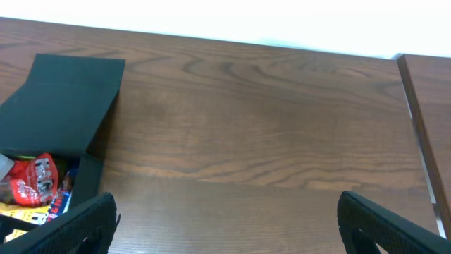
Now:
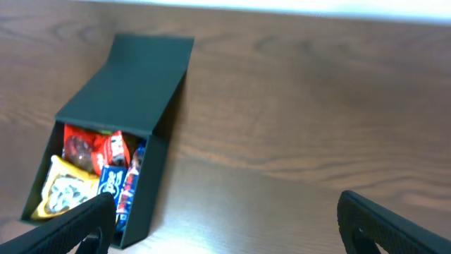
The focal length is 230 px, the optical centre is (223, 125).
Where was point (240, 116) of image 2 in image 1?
[174, 130]
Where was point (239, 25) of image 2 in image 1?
[169, 49]
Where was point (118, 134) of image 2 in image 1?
[44, 156]
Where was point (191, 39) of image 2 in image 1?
[122, 60]
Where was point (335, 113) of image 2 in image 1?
[254, 123]
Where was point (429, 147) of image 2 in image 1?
[322, 144]
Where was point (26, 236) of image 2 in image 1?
on the gripper
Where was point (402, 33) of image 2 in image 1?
[297, 58]
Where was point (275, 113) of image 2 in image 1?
[205, 126]
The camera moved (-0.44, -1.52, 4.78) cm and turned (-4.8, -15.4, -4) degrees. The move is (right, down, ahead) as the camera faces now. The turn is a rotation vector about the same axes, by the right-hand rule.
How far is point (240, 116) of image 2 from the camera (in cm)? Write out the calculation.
In image 1: (174, 130)
Lens distortion: small
Corrected for the turn = (174, 130) rotated by (4.8, 15.4, 4) degrees = (237, 109)
Parallax in y = 109 - 116 = -7 px, too small to triangulate
Depth by eye ≈ 45.1 cm
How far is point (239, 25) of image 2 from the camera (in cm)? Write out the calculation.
In image 1: (169, 49)
Lens distortion: small
Corrected for the turn = (169, 49) rotated by (4.8, 15.4, 4) degrees = (237, 27)
Parallax in x = 237 - 239 = -2 px, too small to triangulate
Depth by eye ≈ 50.5 cm
